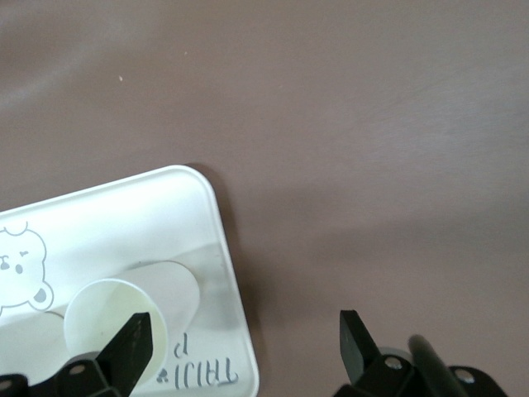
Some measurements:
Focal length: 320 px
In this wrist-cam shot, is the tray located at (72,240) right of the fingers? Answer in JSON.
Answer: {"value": false}
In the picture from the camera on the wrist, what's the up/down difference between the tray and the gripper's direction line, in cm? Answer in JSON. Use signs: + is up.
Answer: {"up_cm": 0.5}
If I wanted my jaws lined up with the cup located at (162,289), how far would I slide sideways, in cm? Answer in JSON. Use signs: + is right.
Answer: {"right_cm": -6.4}
